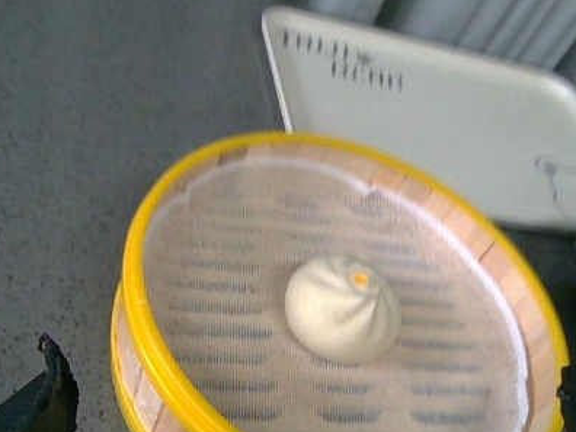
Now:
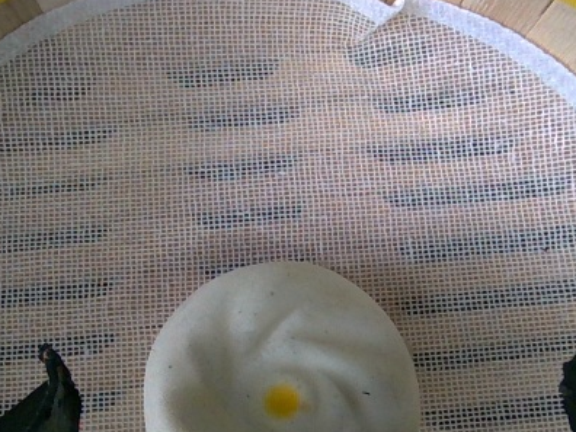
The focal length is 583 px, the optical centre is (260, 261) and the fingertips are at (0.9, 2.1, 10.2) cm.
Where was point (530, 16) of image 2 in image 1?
[423, 199]
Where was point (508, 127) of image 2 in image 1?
[415, 242]
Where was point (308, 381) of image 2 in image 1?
[368, 276]
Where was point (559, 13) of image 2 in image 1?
[433, 197]
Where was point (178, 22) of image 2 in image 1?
[286, 179]
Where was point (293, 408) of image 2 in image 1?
[364, 282]
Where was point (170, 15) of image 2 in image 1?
[284, 175]
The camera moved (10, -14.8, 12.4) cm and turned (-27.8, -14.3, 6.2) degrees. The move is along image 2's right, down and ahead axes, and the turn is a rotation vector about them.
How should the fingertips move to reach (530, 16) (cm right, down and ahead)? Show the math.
In image 1: (423, 199)
Lens distortion: small
Without the rotation = (423, 199) rotated by (27.8, 14.3, -6.2) degrees = (628, -199)
Disparity in y = -199 - 16 = -215 px
Pixels from centre = -199 - 261 = -460 px
Depth = (focal length * move down - pixels from centre * move ahead) / disparity = (583 * (-14.8) - (-460) * 12.4) / (-215) = (-8628.4 - (-5704)) / (-215) = -2924.4 / (-215) = 13.6 cm
Right of the camera = (x - centre x) * depth / focal length = (530 - 260) * 13.6 / 583 = 6.3 cm
Down from the camera = (y - centre y) * depth / focal length = (16 - 261) * 13.6 / 583 = -5.7 cm
Offset = (right, down, depth) - fingertips = (6.3, -5.7, 13.6) - (0.9, 2.1, 10.2) = (5.4, -7.8, 3.4) cm
Is that point where the fingertips would close? no
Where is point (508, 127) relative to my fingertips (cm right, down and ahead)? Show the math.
In image 1: (415, 242)
Lens distortion: small
Without the rotation = (415, 242) rotated by (27.8, 14.3, -6.2) degrees = (610, -128)
Disparity in y = -128 - 127 = -255 px
Pixels from centre = -128 - 261 = -389 px
Depth = (focal length * move down - pixels from centre * move ahead) / disparity = (583 * (-14.8) - (-389) * 12.4) / (-255) = (-8628.4 - (-4823.6)) / (-255) = -3804.8 / (-255) = 14.9 cm
Right of the camera = (x - centre x) * depth / focal length = (508 - 260) * 14.9 / 583 = 6.3 cm
Down from the camera = (y - centre y) * depth / focal length = (127 - 261) * 14.9 / 583 = -3.4 cm
Offset = (right, down, depth) - fingertips = (6.3, -3.4, 14.9) - (0.9, 2.1, 10.2) = (5.4, -5.5, 4.7) cm
Is that point where the fingertips would close? no
